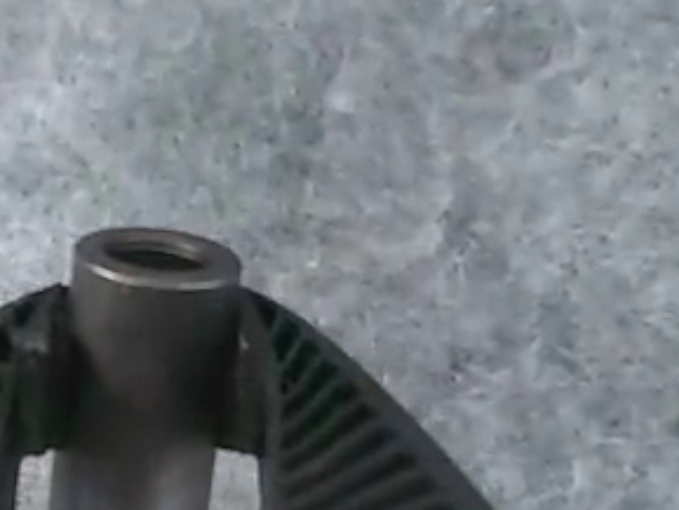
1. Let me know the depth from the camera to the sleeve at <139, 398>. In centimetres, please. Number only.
12
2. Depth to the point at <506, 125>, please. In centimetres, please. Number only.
15
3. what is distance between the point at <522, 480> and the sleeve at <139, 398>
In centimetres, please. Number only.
7
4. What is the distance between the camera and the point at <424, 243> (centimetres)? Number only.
15
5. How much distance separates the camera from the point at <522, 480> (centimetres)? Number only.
16
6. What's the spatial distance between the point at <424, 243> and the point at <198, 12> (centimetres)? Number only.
5
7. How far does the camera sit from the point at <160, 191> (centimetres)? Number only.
15
